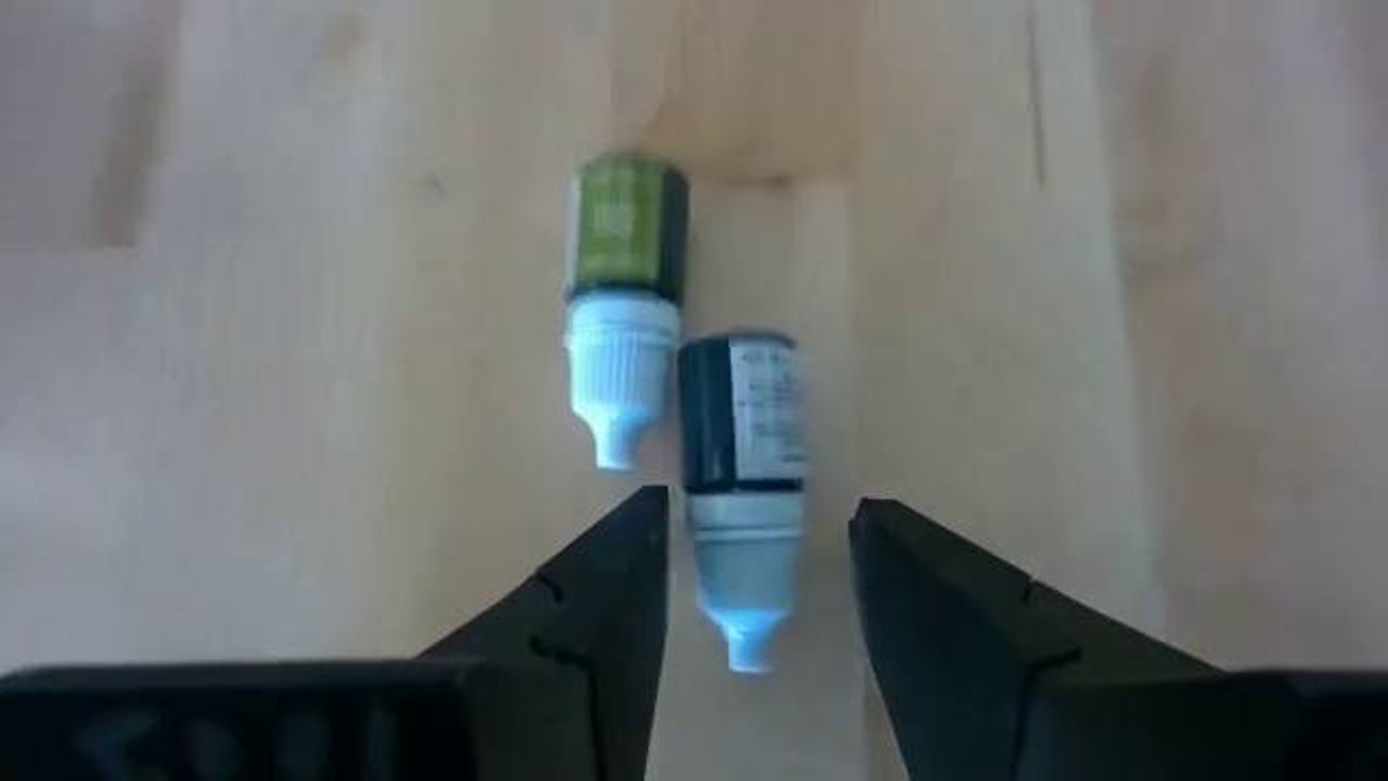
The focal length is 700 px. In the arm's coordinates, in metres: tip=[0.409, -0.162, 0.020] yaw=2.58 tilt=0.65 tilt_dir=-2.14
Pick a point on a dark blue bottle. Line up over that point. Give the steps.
Dark blue bottle: at (738, 445)
Spot straight below the gripper: (765, 519)
Error right in the picture ~ -0.004 m
Error up in the picture ~ 0.010 m
Picture right, in the arm's axes = (cos(yaw), sin(yaw)) = (cos(2.58), sin(2.58)) = (-0.846, 0.533)
Picture up, in the arm's axes = (-sin(yaw), cos(yaw)) = (-0.533, -0.846)
Move = error right * picture right + error up * picture up = -0.004 * (-0.846, 0.533) + 0.010 * (-0.533, -0.846) = (-0.002, -0.011) m
Goal = tip + move = (0.409, -0.162) + (-0.002, -0.011) = (0.407, -0.173) m
Distance to move = sqrt((-0.002)**2 + (-0.011)**2) = 0.011 m
Lined up before the move (within 0.02 m)? 0.011 < 0.02, so yes
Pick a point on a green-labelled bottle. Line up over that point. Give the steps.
Green-labelled bottle: at (621, 250)
Spot straight below the gripper: (765, 519)
Error right in the picture ~ -0.024 m
Error up in the picture ~ 0.043 m
Picture right, in the arm's axes = (cos(yaw), sin(yaw)) = (cos(2.58), sin(2.58)) = (-0.846, 0.533)
Picture up, in the arm's axes = (-sin(yaw), cos(yaw)) = (-0.533, -0.846)
Move = error right * picture right + error up * picture up = -0.024 * (-0.846, 0.533) + 0.043 * (-0.533, -0.846) = (-0.003, -0.049) m
Goal = tip + move = (0.409, -0.162) + (-0.003, -0.049) = (0.406, -0.211) m
Distance to move = sqrt((-0.003)**2 + (-0.049)**2) = 0.049 m
Lined up before the move (within 0.02 m)? 0.049 >= 0.02, so no
